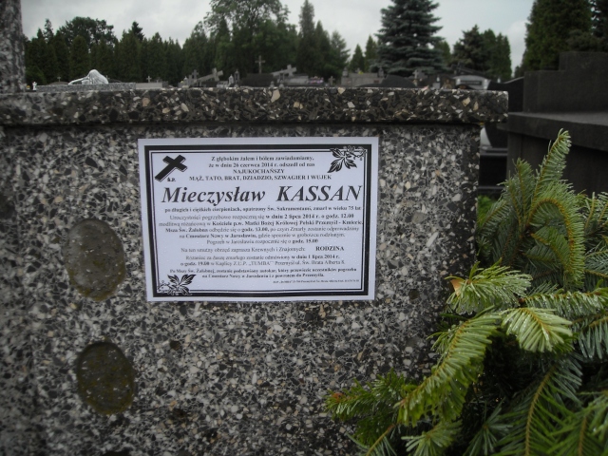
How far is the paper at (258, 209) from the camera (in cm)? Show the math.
Endpoints: (141, 219), (376, 219)
True size ≈ 29.8 cm
Size in pixels = 376 − 141 = 235 px
Focal length ≈ 610 px
Distance = focal length × true size ÷ size in pixels = 610 × 29.8 ÷ 235 = 77.4 cm
